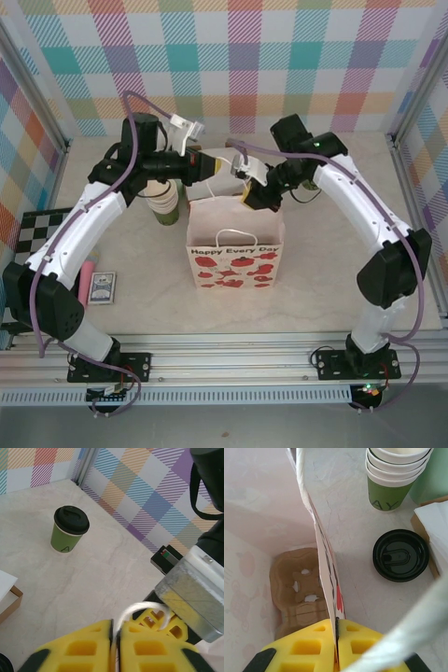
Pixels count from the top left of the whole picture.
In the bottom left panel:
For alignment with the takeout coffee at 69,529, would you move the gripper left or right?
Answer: Left, that's it.
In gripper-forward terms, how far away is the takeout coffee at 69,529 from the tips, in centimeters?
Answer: The takeout coffee at 69,529: 34.7 cm.
